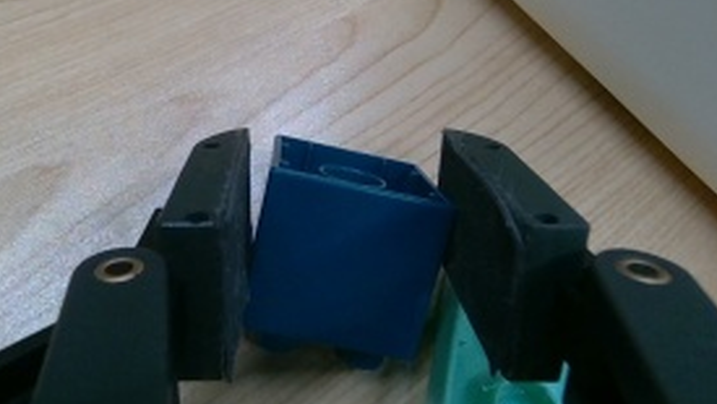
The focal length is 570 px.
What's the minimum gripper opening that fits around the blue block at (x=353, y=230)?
0.027 metres.
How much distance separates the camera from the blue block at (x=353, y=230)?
0.082 metres.
